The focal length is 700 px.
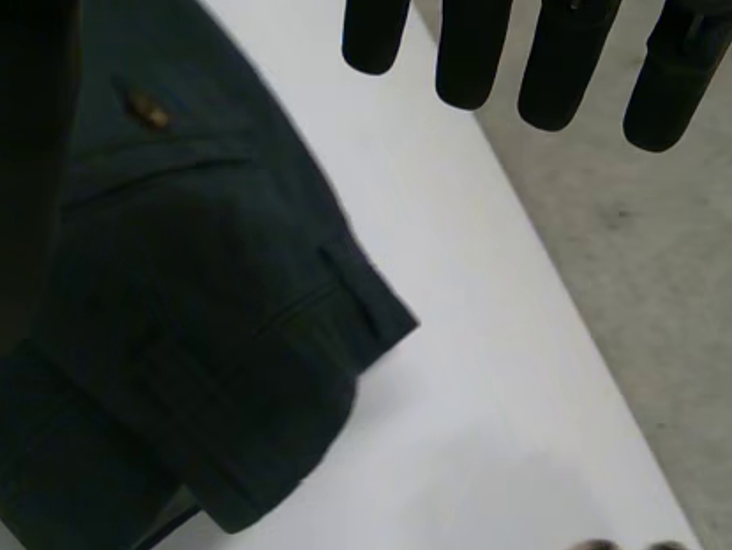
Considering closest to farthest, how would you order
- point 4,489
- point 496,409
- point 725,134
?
1. point 4,489
2. point 496,409
3. point 725,134

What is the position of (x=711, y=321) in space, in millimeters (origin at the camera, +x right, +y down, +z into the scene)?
(298, 41, 599)

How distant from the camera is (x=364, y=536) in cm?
29.1

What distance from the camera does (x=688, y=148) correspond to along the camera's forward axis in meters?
0.604

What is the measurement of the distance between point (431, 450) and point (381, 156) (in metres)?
0.218

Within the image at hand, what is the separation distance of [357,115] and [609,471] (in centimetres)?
32.9

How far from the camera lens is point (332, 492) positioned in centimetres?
29.0

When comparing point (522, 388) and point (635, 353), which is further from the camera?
point (635, 353)

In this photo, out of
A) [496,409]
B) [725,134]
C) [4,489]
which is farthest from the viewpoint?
[725,134]

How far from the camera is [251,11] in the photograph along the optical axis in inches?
17.55

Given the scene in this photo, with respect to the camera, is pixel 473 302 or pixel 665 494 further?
pixel 665 494

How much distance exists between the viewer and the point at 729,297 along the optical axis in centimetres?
59.0

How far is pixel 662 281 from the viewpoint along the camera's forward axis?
2.037 ft

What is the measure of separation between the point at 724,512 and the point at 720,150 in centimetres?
31.3

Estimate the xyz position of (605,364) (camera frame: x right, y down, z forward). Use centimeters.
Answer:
(22.5, 8.4, 65.0)

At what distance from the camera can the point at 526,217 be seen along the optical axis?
2.245 feet

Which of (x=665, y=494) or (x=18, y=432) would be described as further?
(x=665, y=494)

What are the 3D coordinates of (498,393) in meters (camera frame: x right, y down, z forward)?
(0.085, 0.077, 0.446)

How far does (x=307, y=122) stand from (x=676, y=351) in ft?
1.305

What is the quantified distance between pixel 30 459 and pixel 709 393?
0.577 meters

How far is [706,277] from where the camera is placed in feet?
1.970

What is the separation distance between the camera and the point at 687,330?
61.0 cm

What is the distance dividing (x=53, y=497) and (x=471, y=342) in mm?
313
